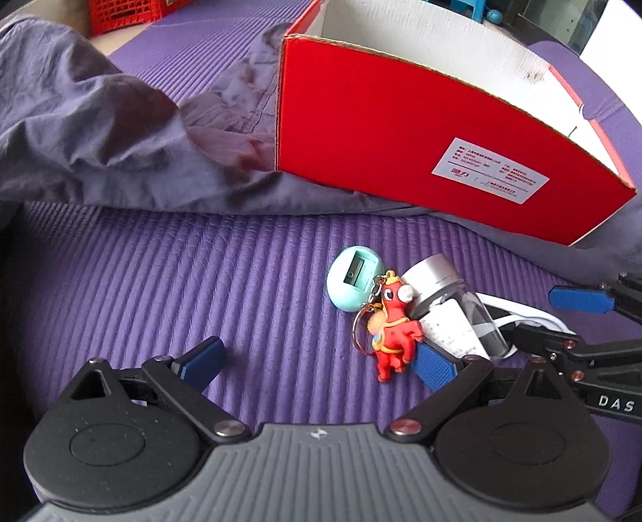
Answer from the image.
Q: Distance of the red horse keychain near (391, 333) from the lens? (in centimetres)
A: roughly 14.4cm
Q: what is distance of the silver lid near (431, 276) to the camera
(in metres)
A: roughly 0.152m
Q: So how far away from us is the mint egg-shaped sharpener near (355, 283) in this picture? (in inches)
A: roughly 6.4in
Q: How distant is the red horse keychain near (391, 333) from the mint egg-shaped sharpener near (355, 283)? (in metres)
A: roughly 0.035m
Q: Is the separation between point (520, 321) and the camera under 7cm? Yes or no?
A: no
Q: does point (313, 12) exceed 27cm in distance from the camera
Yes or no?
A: no
